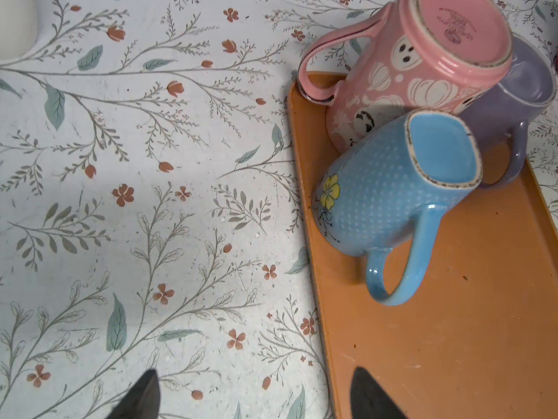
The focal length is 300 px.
<question>Which direction, right or left as seen by the camera, moves the pink ghost-print mug at (437, 54) horizontally farther from the yellow flower at (331, 187)?
a. right b. left</question>
<answer>a.</answer>
<question>After a horizontal flip of the picture, which one should I tell a viewer is the leftmost, the yellow flower at (331, 187) or the pink ghost-print mug at (437, 54)?
a. the yellow flower b. the pink ghost-print mug</question>
<answer>b.</answer>
<question>Where, left or right, would the blue dotted mug at (391, 187) be in a left-right mirrored copy of the picture?
a. left b. right</question>
<answer>a.</answer>
